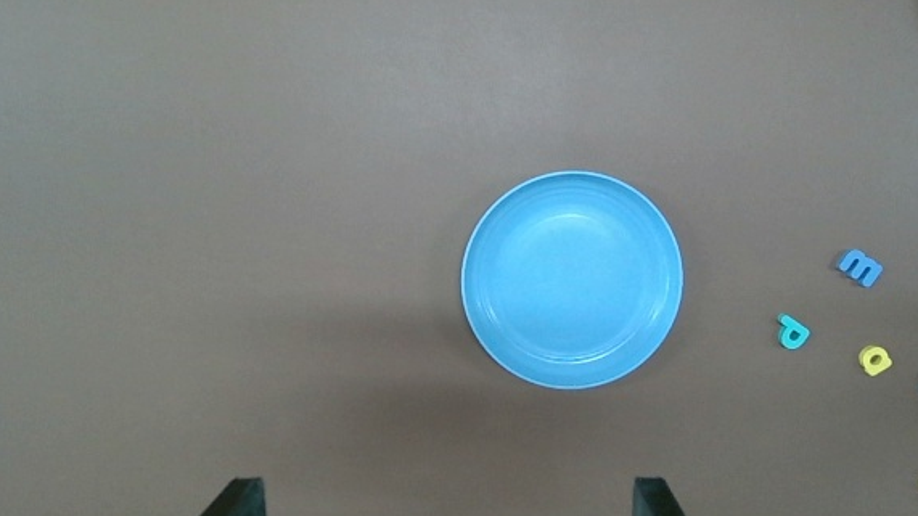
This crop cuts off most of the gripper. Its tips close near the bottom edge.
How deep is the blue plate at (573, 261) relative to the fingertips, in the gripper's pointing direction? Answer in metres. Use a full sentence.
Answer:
The forward offset of the blue plate at (573, 261) from the gripper's fingertips along the gripper's axis is 0.412 metres.
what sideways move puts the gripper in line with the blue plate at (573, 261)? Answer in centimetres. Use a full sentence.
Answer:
The lateral move that lines the hand up with the blue plate at (573, 261) is 8.5 centimetres to the right.
